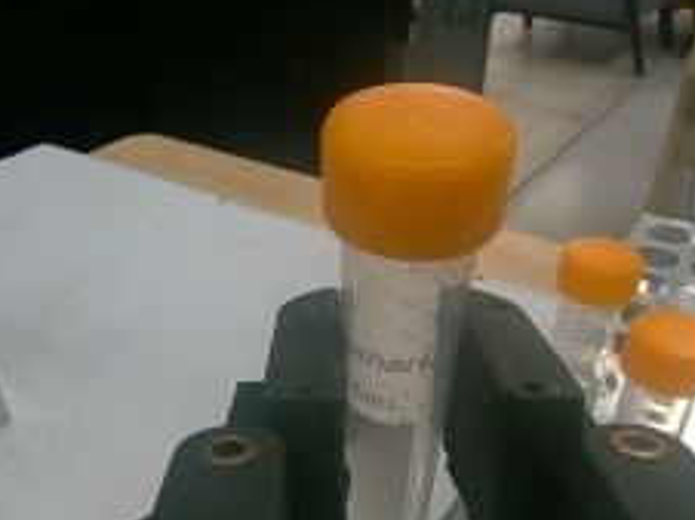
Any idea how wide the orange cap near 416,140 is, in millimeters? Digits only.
18
